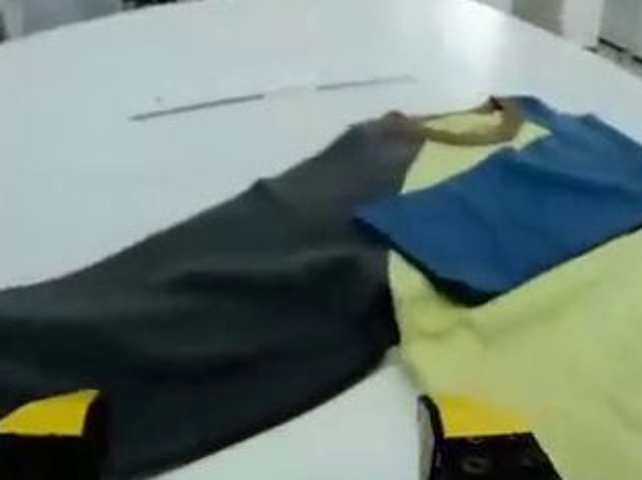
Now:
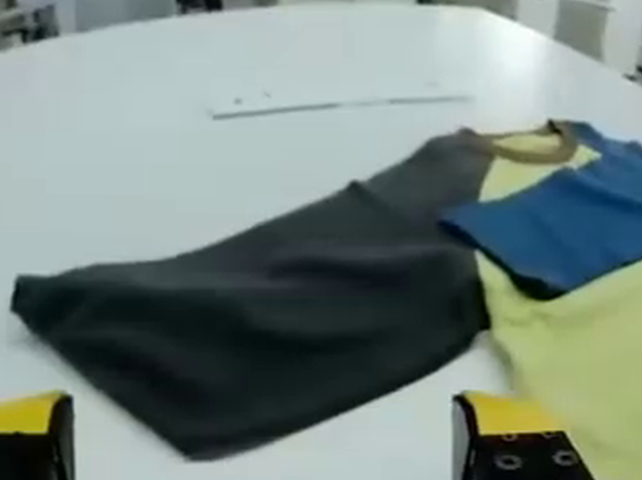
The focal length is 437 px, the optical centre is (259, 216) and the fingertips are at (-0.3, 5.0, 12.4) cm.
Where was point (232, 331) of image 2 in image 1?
[109, 359]
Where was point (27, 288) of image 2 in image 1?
out of view
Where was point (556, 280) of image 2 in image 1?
[485, 280]
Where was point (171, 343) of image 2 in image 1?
[48, 375]
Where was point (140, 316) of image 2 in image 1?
[19, 348]
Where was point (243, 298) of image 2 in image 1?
[124, 322]
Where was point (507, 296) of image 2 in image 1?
[425, 303]
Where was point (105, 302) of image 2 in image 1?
out of view
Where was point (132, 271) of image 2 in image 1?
[10, 298]
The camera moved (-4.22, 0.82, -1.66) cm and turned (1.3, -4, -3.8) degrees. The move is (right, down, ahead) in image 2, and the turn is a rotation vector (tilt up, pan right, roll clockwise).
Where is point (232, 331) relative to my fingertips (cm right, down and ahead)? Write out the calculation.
In image 1: (109, 359)
Lens distortion: too large to triangulate
Depth ≈ 18.9 cm
Right of the camera = (x - centre x) · depth / focal length = (232 - 259) · 18.9 / 437 = -1.2 cm
Down from the camera = (y - centre y) · depth / focal length = (331 - 216) · 18.9 / 437 = 5.0 cm
From the fingertips = (right, down, depth) - fingertips = (-1.2, 5.0, 18.9) - (-0.3, 5.0, 12.4) = (-0.9, 0.0, 6.5) cm
Between the fingers? no
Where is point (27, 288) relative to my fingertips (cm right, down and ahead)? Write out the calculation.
In image 1: out of view, so can't triangulate
Depth ≈ 19.3 cm
Right of the camera ≈ -11.5 cm
Down from the camera ≈ 3.6 cm
From the fingertips = (right, down, depth) - fingertips = (-11.5, 3.6, 19.3) - (-0.3, 5.0, 12.4) = (-11.2, -1.4, 6.9) cm
Between the fingers? no
